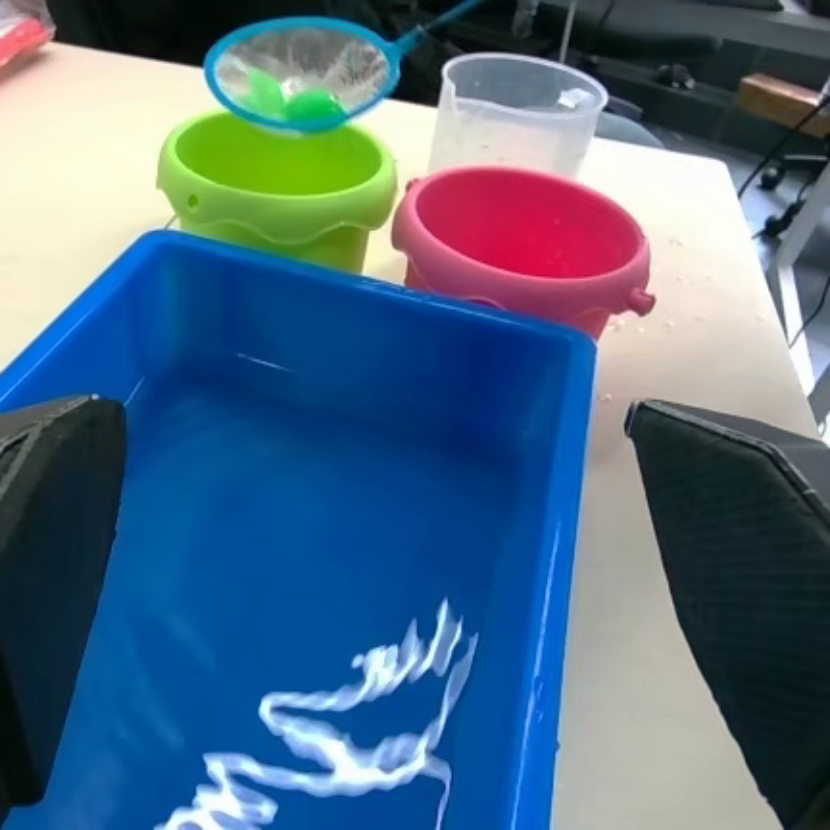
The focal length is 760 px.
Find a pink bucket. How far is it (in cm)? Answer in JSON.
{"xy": [523, 241], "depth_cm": 37.6}
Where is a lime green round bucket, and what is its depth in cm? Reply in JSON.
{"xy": [216, 162], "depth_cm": 37.0}
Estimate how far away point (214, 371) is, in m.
0.34
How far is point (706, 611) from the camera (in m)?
0.08
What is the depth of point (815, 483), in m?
0.07
